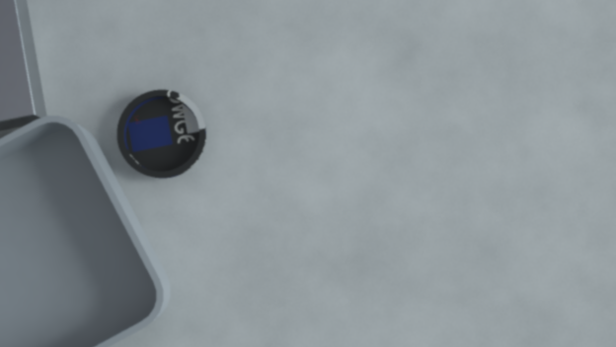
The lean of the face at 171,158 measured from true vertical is 90 degrees.
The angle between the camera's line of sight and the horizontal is 83 degrees.
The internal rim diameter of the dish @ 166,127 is 0.04 m.
